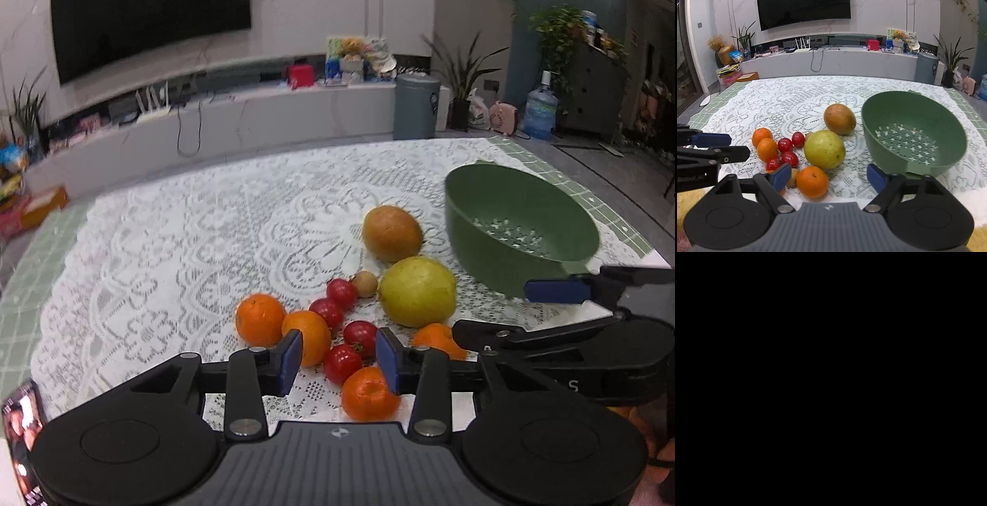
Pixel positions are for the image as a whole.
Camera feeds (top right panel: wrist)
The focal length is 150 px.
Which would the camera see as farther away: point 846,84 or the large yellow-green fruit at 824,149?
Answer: Probably point 846,84.
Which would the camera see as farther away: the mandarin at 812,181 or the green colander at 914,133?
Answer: Probably the green colander.
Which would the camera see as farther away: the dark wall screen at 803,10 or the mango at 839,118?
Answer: Probably the dark wall screen.
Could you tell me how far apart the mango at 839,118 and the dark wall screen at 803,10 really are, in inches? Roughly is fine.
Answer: Estimated: 72 in.
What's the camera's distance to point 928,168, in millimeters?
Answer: That's 141 mm.
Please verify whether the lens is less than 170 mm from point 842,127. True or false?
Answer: False.
